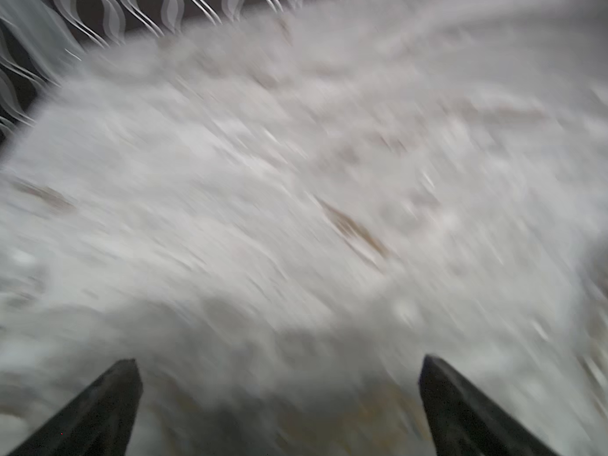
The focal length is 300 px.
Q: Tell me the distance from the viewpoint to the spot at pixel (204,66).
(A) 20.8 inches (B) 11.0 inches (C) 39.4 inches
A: (B) 11.0 inches
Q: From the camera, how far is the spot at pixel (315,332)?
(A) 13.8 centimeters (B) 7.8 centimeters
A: (A) 13.8 centimeters
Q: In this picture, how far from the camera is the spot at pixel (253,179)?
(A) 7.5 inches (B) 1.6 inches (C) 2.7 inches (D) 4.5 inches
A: (A) 7.5 inches
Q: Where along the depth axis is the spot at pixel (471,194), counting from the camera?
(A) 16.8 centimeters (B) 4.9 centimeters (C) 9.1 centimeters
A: (A) 16.8 centimeters
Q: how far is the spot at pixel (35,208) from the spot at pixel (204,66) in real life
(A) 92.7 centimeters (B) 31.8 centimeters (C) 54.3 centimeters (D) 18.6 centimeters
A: (D) 18.6 centimeters
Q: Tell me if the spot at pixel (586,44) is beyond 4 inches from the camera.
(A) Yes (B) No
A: (A) Yes
